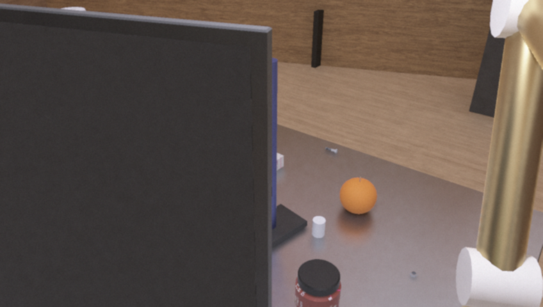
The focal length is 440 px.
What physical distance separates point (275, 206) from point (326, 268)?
20.5 centimetres

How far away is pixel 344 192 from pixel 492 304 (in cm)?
40.3

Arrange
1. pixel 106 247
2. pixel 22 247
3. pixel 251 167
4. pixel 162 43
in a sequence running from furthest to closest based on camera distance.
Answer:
pixel 22 247, pixel 106 247, pixel 251 167, pixel 162 43

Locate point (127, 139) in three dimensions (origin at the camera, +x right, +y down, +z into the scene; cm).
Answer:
(-9.0, -0.9, 27.7)

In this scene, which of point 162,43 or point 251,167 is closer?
point 162,43

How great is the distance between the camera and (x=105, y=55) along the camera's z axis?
9.88 inches

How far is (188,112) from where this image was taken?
252 mm

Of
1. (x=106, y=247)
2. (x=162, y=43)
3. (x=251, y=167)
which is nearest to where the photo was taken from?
(x=162, y=43)

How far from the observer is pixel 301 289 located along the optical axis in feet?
1.942

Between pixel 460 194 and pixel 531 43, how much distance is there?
1.939 ft

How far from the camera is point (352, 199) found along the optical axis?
2.733ft

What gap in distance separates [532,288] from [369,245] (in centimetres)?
35.4

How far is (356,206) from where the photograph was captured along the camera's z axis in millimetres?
835

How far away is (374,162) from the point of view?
1.036 m

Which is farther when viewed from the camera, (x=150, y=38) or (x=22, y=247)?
(x=22, y=247)

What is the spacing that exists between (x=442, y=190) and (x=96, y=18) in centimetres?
84.7

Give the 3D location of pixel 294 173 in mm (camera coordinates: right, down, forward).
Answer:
(53, 44, 995)

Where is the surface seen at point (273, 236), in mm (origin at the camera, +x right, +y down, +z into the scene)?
(4, 148, 789)

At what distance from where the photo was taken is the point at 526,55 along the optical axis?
0.434 meters

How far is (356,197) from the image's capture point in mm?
830

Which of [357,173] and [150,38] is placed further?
[357,173]

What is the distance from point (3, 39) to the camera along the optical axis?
26.9 centimetres

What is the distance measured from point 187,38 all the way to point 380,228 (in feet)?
2.239
